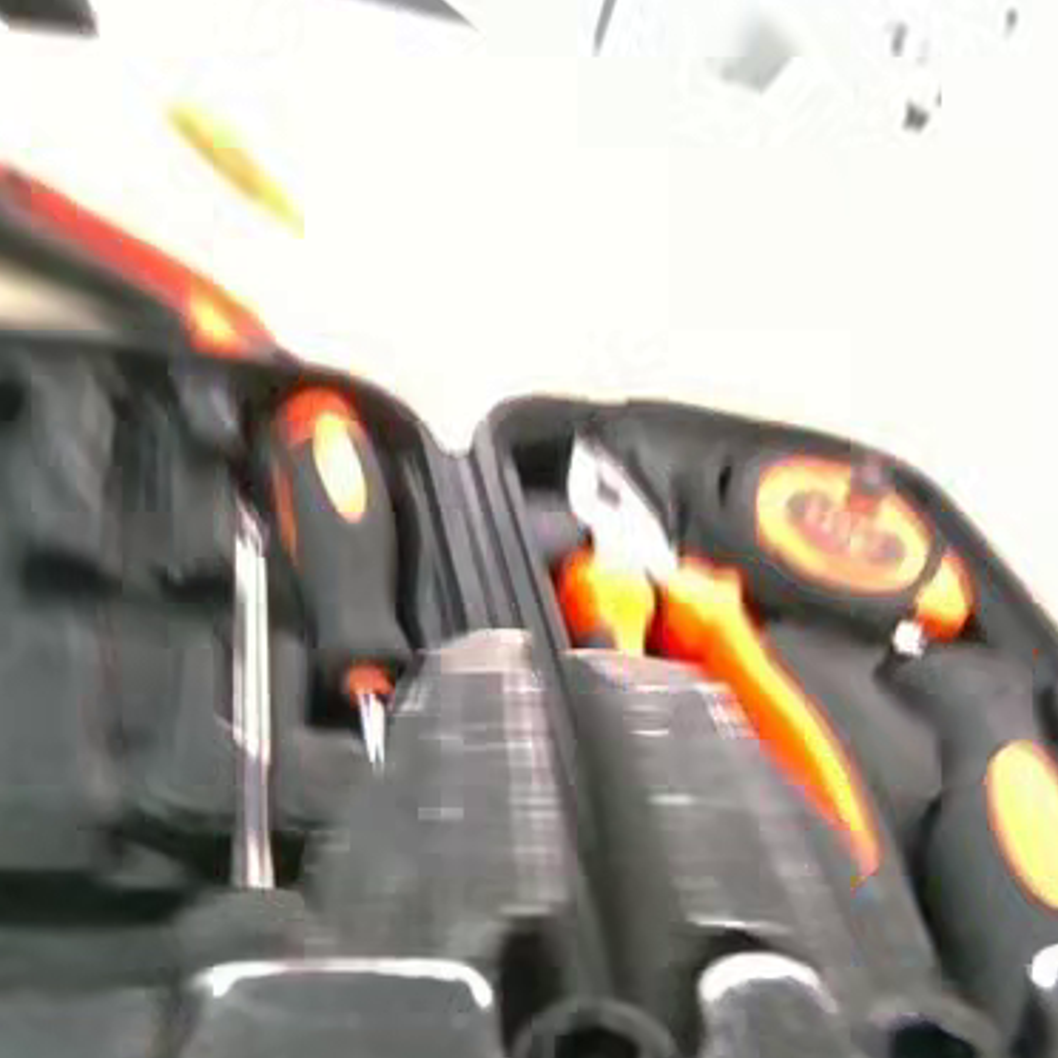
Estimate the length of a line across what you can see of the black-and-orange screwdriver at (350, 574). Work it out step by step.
Actual span ≈ 2.0 cm
Opposite edges: (302, 587), (393, 564)
Apparent span = √((393 - 302)² + (587 - 564)²) = 94 px
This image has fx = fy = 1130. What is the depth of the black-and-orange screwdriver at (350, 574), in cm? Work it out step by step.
Depth = focal length · actual span / apparent span = 1130 · 2.0 / 94 = 24.0 cm
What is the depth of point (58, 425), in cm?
24.0
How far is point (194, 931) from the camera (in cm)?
16.9
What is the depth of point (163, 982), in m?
0.16
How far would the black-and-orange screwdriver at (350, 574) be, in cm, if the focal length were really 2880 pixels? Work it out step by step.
Depth = focal length · actual span / apparent span = 2880 · 2.0 / 94 = 61.3 cm
